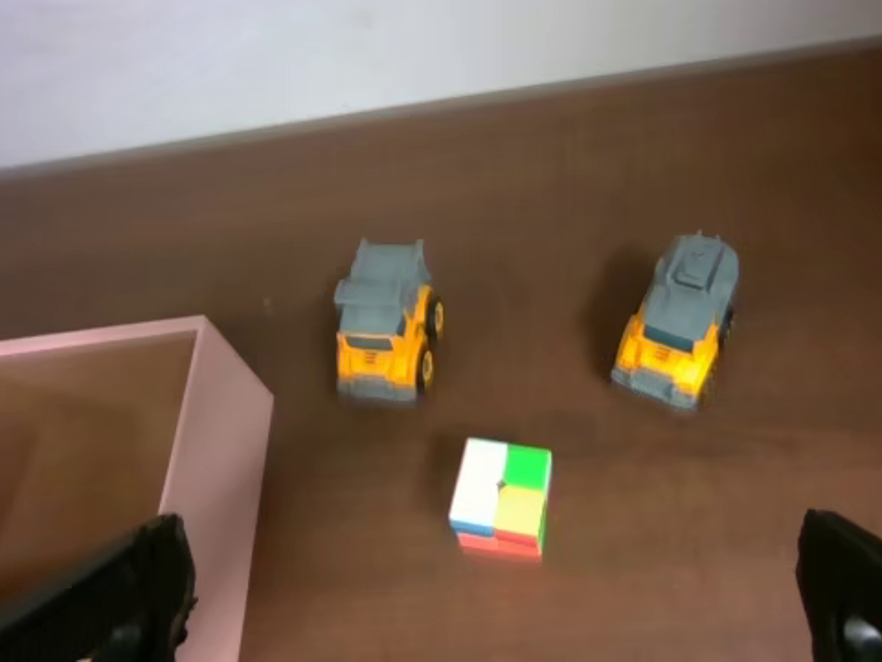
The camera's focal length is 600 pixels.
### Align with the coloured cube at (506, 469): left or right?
right

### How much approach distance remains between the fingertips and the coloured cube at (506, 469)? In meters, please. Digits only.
0.202

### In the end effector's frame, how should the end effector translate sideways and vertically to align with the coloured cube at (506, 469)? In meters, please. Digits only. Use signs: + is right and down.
0.015, 0.141

